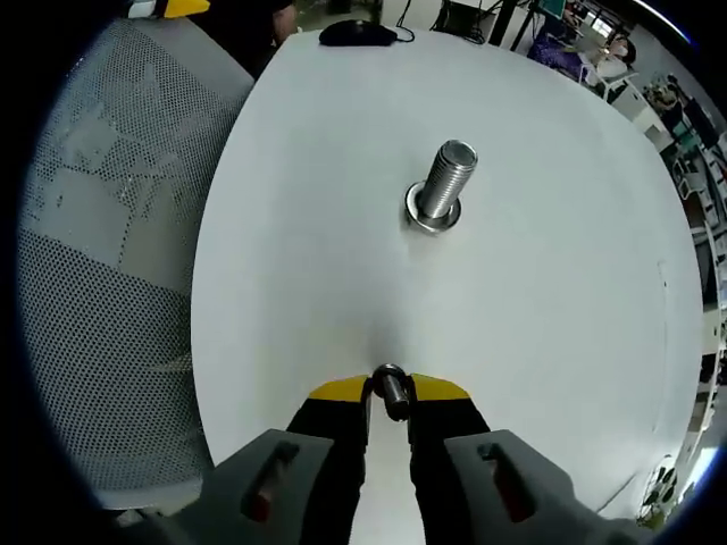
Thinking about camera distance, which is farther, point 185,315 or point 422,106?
point 422,106

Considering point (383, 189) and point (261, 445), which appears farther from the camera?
point (383, 189)

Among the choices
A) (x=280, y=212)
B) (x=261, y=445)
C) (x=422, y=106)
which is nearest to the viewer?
(x=261, y=445)

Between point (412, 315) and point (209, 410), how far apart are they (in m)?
0.17

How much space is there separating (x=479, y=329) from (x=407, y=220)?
0.09 meters

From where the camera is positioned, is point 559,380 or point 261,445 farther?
point 559,380

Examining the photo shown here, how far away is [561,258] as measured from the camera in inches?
6.41

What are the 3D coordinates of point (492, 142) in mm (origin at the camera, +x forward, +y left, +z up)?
(187, -108, 123)

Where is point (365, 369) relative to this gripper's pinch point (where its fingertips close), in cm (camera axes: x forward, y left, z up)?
(1.0, 2.0, -0.5)

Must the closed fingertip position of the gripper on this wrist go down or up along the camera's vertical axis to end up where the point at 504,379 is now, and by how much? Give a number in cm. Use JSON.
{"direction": "down", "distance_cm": 2.1}

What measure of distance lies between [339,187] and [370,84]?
14.5cm

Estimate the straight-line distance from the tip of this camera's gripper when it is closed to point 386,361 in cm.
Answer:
1.4

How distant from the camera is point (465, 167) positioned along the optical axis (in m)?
0.10

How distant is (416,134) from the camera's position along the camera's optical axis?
0.598 ft

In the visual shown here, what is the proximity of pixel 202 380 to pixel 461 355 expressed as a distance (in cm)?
18.5

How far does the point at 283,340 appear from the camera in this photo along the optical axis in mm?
139

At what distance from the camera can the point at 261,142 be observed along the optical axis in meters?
0.17

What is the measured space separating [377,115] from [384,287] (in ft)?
0.52

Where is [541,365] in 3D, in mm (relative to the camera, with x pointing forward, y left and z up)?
(141, -123, -72)

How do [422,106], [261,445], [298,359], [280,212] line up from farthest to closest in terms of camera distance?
[422,106] → [280,212] → [298,359] → [261,445]

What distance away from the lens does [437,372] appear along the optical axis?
0.14 metres

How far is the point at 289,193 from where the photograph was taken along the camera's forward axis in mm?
163

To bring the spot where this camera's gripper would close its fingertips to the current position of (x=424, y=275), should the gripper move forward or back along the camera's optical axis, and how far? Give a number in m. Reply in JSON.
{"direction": "forward", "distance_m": 0.025}

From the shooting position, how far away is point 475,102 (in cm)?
20.3

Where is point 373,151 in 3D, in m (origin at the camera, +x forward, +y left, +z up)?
(0.175, 0.005, 0.095)

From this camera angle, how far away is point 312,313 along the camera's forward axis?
0.472 feet

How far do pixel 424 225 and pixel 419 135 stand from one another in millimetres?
97
